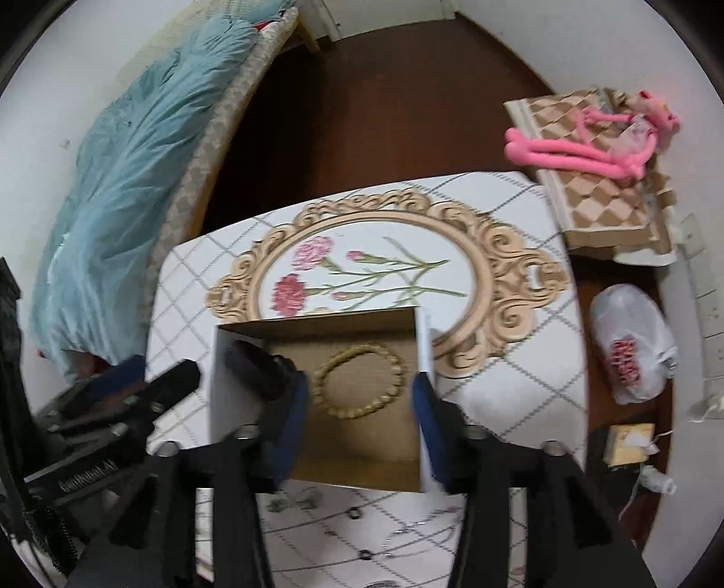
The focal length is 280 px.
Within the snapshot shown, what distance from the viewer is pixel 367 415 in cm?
23.3

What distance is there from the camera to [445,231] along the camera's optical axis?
25.5cm

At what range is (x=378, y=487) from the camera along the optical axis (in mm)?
151

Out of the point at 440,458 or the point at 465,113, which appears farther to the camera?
the point at 465,113

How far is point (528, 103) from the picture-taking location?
502mm

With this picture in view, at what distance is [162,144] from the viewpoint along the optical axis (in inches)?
15.64

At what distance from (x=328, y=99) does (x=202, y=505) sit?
4.993 ft

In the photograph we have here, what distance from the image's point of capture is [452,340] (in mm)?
228

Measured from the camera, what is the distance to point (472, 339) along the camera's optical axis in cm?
22.3

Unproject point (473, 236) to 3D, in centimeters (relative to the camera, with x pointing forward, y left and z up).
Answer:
(24.5, -10.8, 6.8)

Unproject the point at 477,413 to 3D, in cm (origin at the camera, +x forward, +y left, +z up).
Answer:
(20.5, -9.8, -8.8)

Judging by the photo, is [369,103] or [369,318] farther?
[369,103]

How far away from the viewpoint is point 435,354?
9.05 inches

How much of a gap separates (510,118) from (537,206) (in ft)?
2.930

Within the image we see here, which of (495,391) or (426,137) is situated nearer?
(495,391)

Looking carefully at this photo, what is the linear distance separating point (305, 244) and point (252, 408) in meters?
0.185

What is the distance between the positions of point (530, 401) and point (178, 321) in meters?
0.438

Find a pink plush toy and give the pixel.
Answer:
[588,140]
